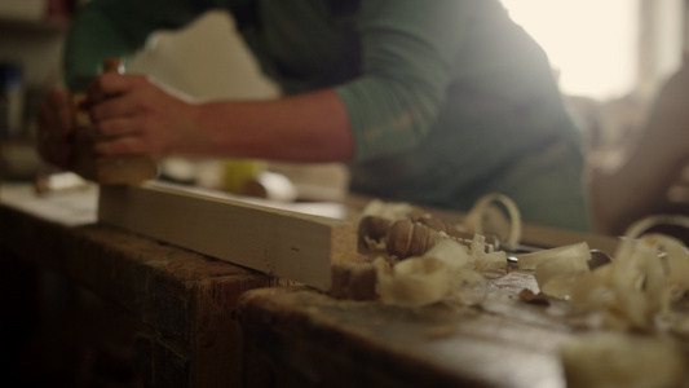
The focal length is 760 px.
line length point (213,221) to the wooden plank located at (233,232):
3.6 cm
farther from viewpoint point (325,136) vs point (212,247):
point (325,136)
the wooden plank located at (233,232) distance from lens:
78.8 cm
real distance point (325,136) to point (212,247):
23.4 cm
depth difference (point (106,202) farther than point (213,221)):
20.5 cm
